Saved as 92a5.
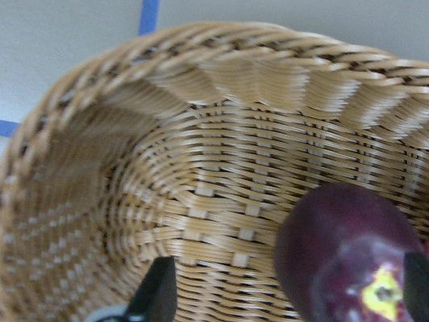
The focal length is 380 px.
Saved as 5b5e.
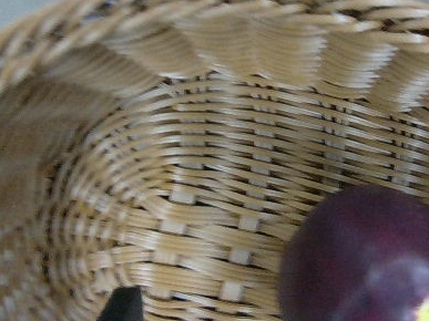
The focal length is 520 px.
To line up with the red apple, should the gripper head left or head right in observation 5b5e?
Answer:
right
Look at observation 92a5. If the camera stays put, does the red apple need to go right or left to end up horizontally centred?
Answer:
left
